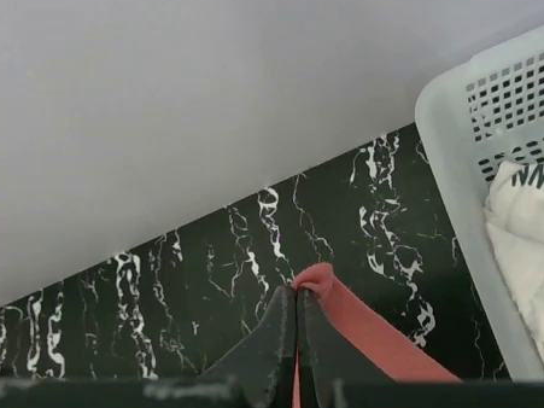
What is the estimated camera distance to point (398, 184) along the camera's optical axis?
0.501 meters

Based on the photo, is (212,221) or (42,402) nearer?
(42,402)

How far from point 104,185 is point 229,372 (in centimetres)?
43.6

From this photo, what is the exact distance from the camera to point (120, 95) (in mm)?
378

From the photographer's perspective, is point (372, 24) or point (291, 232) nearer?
point (372, 24)

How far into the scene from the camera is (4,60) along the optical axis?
323 mm

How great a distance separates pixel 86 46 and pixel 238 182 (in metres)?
0.248

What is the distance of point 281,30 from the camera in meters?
0.357

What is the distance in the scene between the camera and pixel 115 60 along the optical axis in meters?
0.345

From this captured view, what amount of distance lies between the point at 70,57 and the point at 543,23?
395mm

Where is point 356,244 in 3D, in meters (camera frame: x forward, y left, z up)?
(0.499, -0.091, -0.044)

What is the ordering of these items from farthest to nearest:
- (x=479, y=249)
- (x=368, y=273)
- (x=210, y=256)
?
(x=210, y=256) > (x=368, y=273) > (x=479, y=249)

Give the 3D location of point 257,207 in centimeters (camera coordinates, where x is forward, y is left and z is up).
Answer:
(56.8, 1.6, -0.4)

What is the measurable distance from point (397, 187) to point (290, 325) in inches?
16.29

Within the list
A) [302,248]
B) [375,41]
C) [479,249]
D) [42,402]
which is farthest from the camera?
[302,248]

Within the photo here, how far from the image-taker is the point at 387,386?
33 millimetres

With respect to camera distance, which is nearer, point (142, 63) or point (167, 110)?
point (142, 63)

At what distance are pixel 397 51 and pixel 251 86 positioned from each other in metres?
0.129

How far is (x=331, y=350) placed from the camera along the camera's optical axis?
9.3 cm

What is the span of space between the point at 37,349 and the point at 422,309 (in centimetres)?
51.4

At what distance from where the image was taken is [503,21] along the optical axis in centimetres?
40.3

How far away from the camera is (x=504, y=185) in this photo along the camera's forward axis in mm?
427

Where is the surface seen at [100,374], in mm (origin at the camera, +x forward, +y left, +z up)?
(588, 214, -214)
